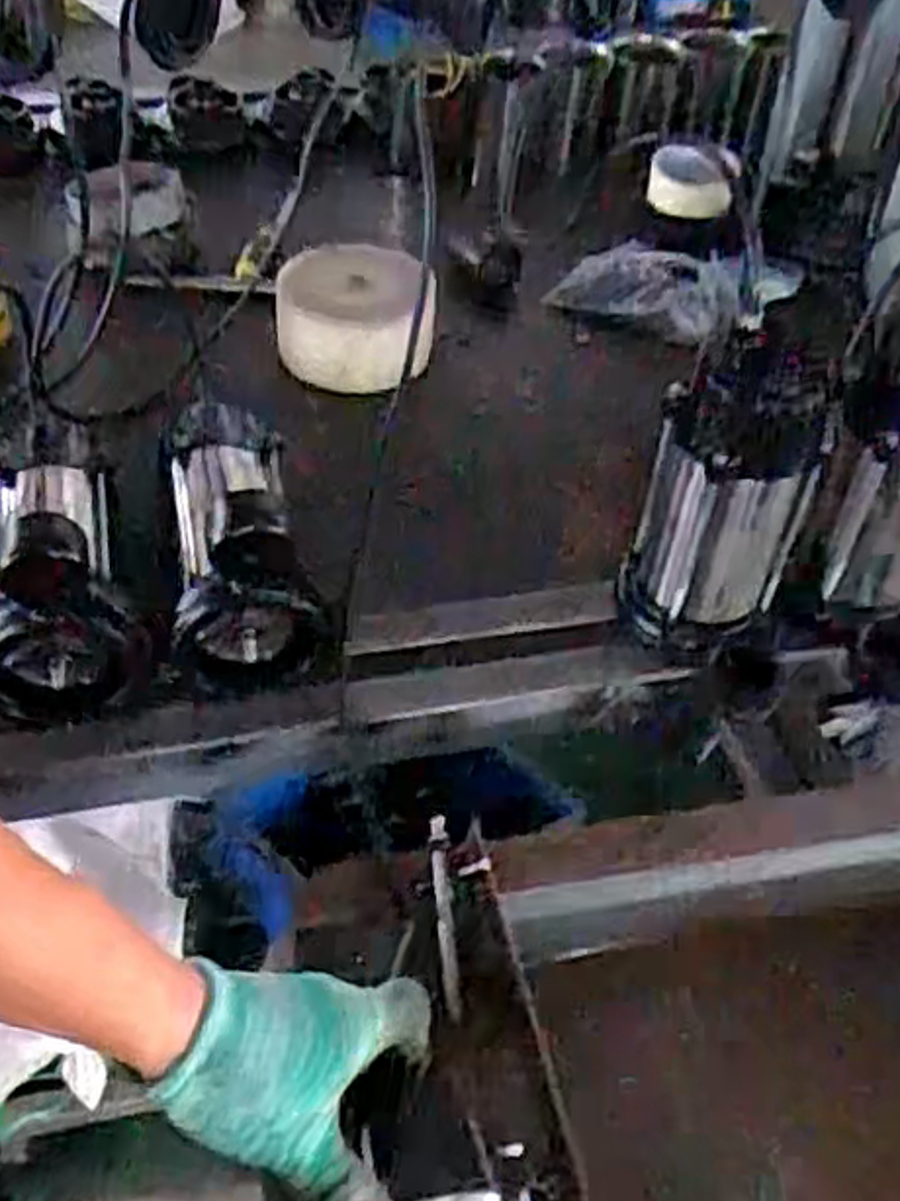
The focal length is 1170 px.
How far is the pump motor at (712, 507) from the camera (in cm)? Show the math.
Opposite edges: (764, 329), (660, 643)
Physical size ≈ 24.3 cm
Size in the image = √((764 − 660)² + (643 − 329)²) = 331 px
Depth = focal length × physical size / size in the image = 1170 × 24.3 / 331 = 85.9 cm
